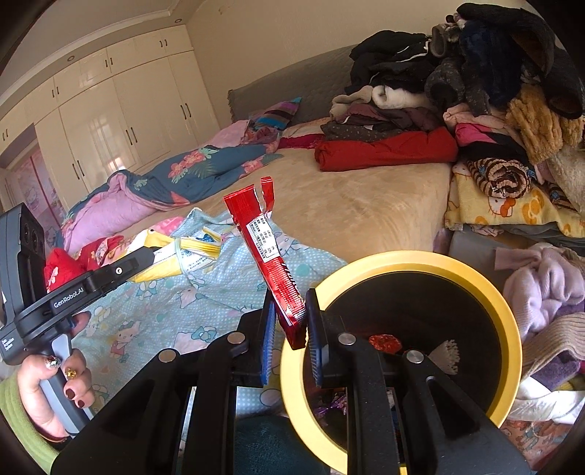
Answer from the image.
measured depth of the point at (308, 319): 4in
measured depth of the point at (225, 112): 99in
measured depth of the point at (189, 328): 13in
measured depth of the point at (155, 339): 12in
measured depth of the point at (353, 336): 3in
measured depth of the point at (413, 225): 18in
